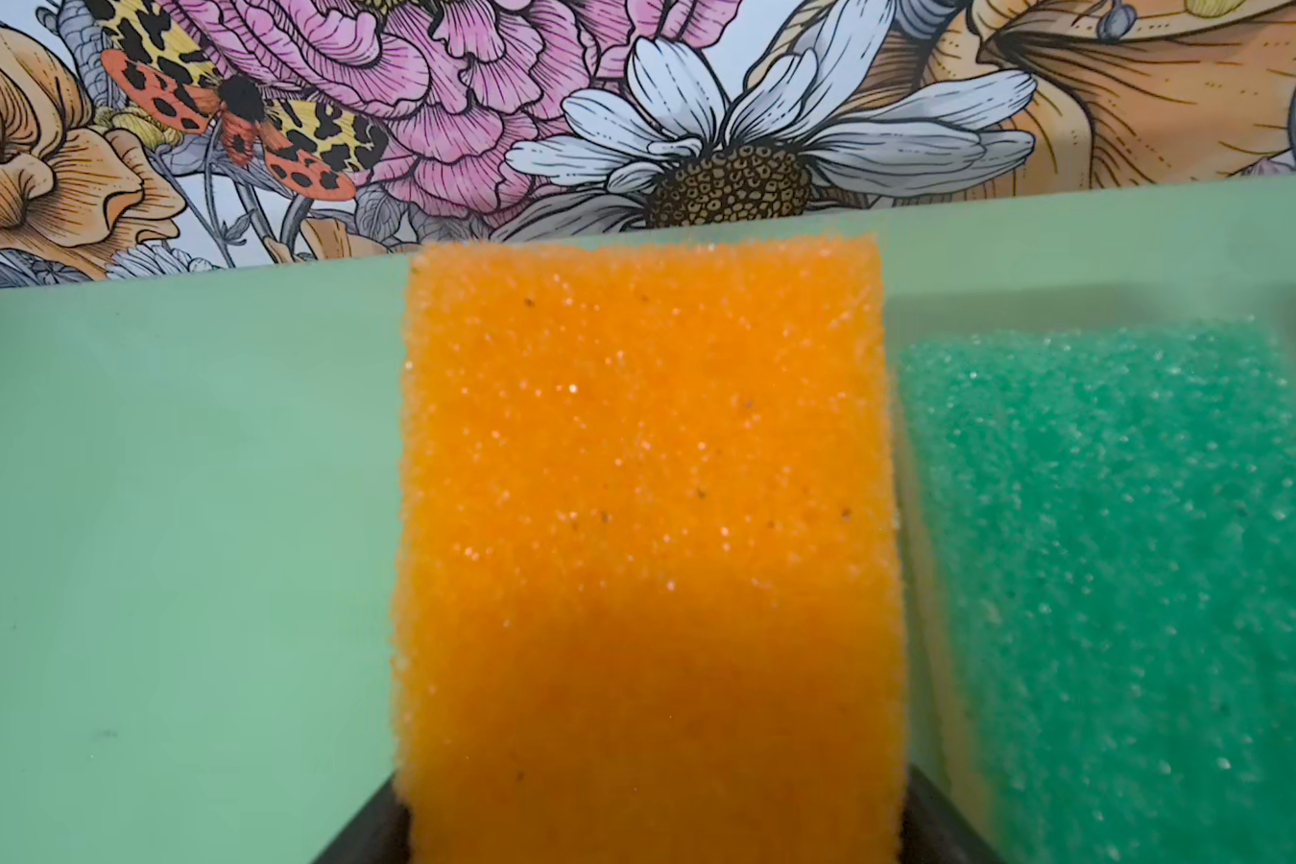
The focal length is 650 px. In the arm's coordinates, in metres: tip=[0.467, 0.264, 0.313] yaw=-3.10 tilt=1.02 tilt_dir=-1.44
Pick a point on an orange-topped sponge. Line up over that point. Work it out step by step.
Orange-topped sponge: pixel (645, 518)
Spot straight below the gripper: (666, 809)
Offset right in the picture ≈ 0.006 m, ignoring height (the point only appears left of the landing spot because of the viewpoint)
Offset up in the picture ≈ 0.026 m
Picture right, in the arm's axes = (cos(yaw), sin(yaw)) = (cos(-3.10), sin(-3.10)) = (-0.999, -0.042)
Picture up, in the arm's axes = (-sin(yaw), cos(yaw)) = (0.042, -0.999)
Move = offset right · picture right + offset up · picture up = 0.006 · (-0.999, -0.042) + 0.026 · (0.042, -0.999) = (-0.005, -0.026) m
Goal = tip + move = (0.467, 0.264) + (-0.005, -0.026) = (0.462, 0.238) m
Distance to move = √((-0.005)² + (-0.026)²) = 0.026 m
Lined up to begin with (within 0.02 m)? 0.026 ≥ 0.02, so no
